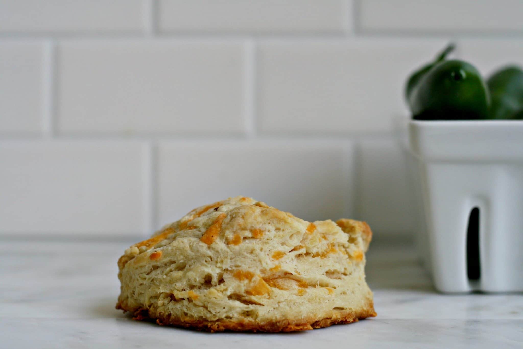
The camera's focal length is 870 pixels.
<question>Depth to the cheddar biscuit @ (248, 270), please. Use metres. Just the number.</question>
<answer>0.270</answer>
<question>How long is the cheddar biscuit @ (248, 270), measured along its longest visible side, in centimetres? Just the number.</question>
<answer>7.8</answer>
